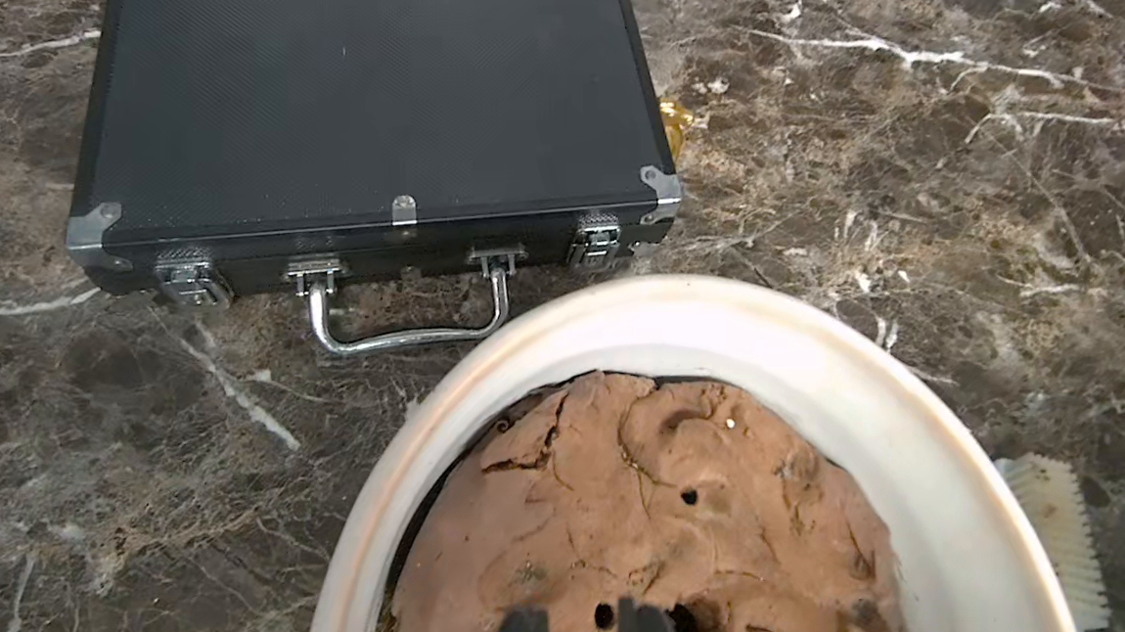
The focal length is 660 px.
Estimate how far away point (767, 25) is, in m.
0.512
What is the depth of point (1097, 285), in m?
0.453
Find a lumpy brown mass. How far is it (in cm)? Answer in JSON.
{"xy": [653, 492], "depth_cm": 22.7}
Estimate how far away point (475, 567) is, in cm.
21.1
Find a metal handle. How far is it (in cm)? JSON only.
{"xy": [497, 268], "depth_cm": 36.8}
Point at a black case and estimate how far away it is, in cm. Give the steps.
Position in the image: (374, 101)
Edge pixels: (88, 112), (659, 117)
Size in the image = √((659 - 88)² + (117 - 112)²) = 571 px
Physical size ≈ 29.0 cm
Distance = focal length · physical size / size in the image = 660 · 29.0 / 571 = 33.5 cm
